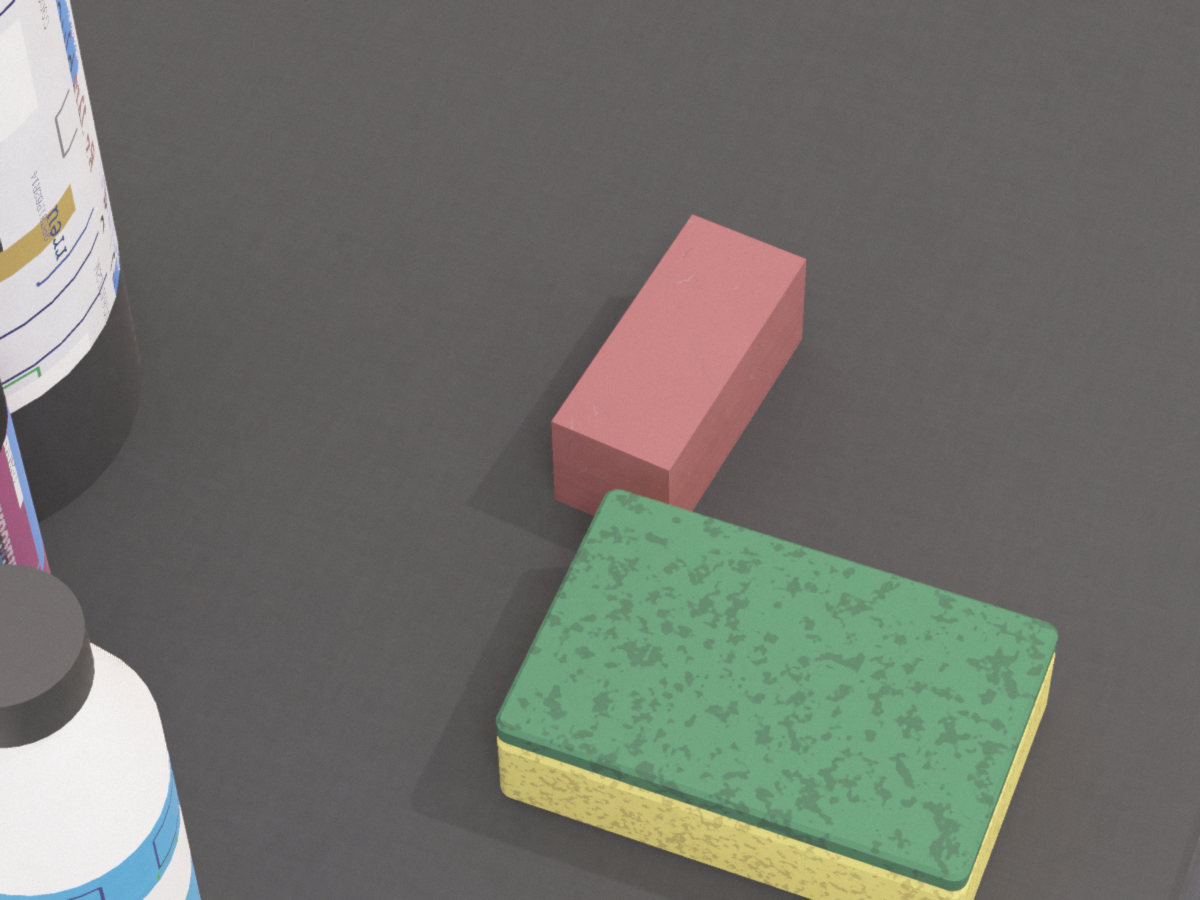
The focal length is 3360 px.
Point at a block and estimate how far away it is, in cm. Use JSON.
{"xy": [681, 371], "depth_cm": 72.9}
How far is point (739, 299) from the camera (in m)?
0.741
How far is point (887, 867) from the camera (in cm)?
65.9
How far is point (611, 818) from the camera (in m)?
0.687
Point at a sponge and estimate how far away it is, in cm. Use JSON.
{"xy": [774, 708], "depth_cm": 67.8}
